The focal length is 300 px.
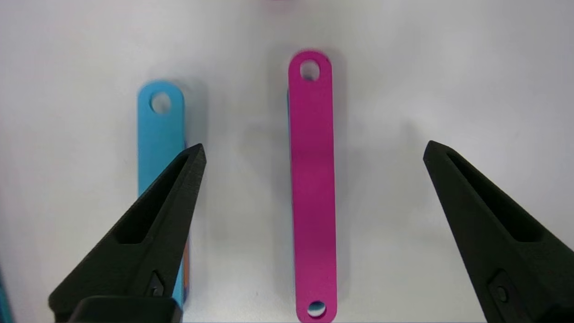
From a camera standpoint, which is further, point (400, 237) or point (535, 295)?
point (400, 237)

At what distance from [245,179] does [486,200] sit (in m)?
0.10

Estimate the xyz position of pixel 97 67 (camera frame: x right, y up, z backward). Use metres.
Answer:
(-0.091, 0.045, -0.145)

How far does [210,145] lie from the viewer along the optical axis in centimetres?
14.9

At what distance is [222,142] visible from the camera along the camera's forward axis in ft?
0.49

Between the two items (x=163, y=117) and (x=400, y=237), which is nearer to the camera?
(x=163, y=117)

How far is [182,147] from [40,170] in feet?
0.24

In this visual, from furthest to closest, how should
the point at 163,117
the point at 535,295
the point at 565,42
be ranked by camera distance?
the point at 565,42
the point at 163,117
the point at 535,295

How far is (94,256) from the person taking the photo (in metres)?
0.07

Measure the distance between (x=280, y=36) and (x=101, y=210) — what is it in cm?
12.3

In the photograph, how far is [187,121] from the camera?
14.8 centimetres

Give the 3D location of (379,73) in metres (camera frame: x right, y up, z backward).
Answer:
(0.047, 0.044, -0.151)

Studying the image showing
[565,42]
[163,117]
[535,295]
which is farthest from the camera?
[565,42]

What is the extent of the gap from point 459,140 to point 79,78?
0.19m

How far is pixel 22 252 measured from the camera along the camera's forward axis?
0.486 feet

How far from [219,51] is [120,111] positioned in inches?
2.21

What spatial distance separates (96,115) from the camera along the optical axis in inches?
5.74

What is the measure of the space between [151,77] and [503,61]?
0.18 m

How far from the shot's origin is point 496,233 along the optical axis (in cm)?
8.1

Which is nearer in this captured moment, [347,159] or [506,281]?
[506,281]

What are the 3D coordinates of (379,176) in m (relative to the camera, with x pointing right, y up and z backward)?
(0.048, -0.008, -0.153)

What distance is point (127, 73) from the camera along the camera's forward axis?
0.476 ft

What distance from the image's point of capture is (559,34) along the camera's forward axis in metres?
0.15
